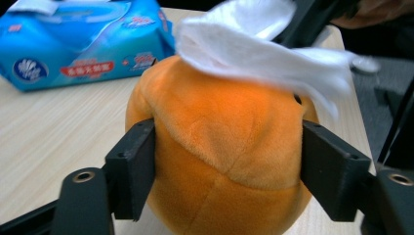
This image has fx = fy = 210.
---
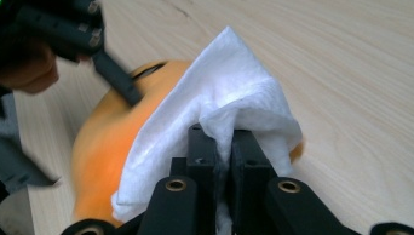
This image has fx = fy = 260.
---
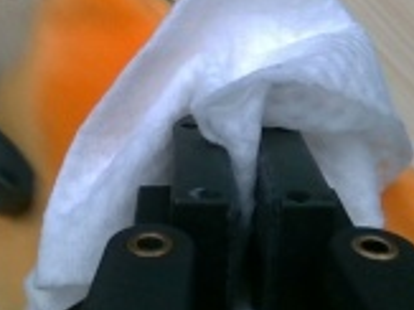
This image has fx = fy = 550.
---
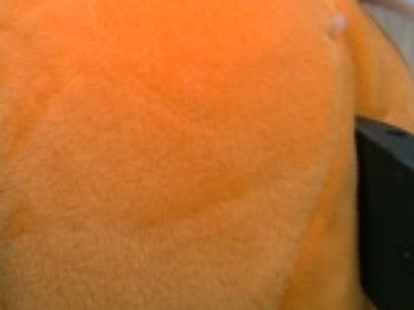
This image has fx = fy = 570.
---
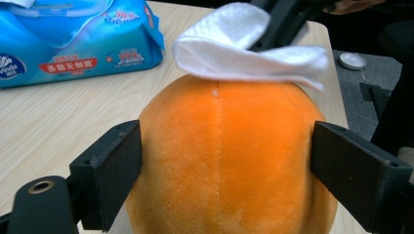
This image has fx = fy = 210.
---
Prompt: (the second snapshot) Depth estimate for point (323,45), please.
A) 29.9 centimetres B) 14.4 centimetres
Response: A) 29.9 centimetres

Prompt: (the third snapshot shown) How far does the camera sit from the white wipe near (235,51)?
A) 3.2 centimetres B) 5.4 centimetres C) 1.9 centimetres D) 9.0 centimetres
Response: D) 9.0 centimetres

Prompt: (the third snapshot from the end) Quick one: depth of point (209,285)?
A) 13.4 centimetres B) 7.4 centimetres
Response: B) 7.4 centimetres

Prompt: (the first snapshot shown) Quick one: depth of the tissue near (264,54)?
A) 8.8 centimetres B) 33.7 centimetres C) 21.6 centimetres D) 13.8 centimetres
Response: A) 8.8 centimetres

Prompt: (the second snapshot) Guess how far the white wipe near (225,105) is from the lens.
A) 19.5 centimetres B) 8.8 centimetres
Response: B) 8.8 centimetres

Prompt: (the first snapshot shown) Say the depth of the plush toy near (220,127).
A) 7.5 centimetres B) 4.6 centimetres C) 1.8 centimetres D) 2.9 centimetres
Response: A) 7.5 centimetres

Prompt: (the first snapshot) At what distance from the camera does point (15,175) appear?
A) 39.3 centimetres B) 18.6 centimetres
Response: B) 18.6 centimetres

